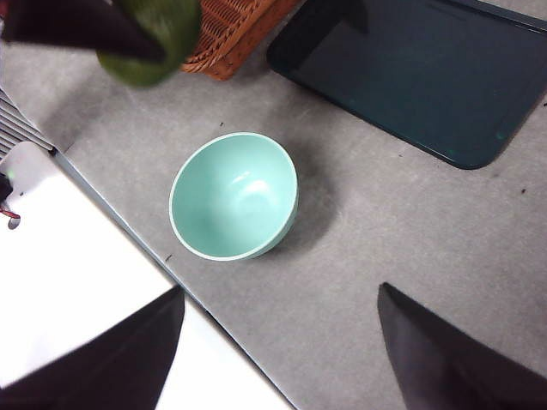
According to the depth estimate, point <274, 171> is 37.2 cm from the camera.
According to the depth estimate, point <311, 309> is 33.8 cm from the camera.
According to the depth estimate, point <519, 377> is 7.1 cm from the camera.
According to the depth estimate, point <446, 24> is 38.9 cm from the camera.
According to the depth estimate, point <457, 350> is 8.1 cm from the camera.
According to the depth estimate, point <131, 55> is 19.7 cm from the camera.
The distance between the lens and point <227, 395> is 33.4 cm.
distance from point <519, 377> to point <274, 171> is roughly 31.2 cm
